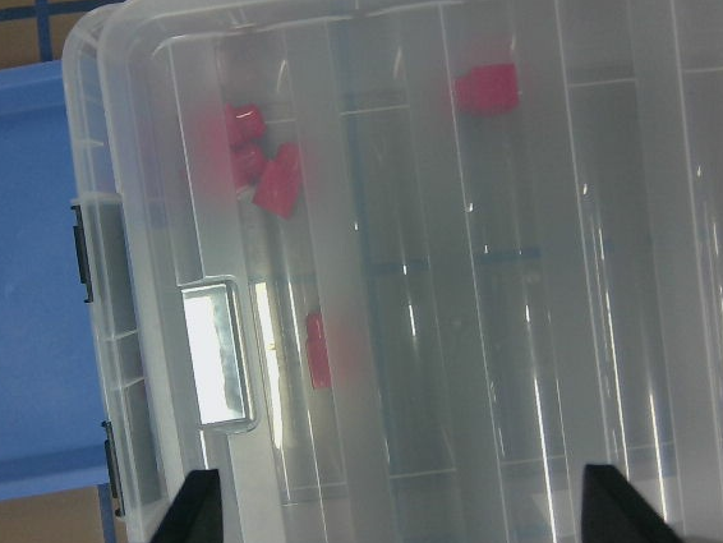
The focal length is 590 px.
What distance separates point <49, 105> from the camera?
=> About 18.3in.
Tell me how far into the scene point <50, 364> sits, measured from the camera.
=> About 18.9in.
For this image, determine the depth of point <38, 49>.
=> About 18.2in.
In three-dimensional space, how far apart are point <84, 381> and point <50, 364>?
=> About 1.2in.
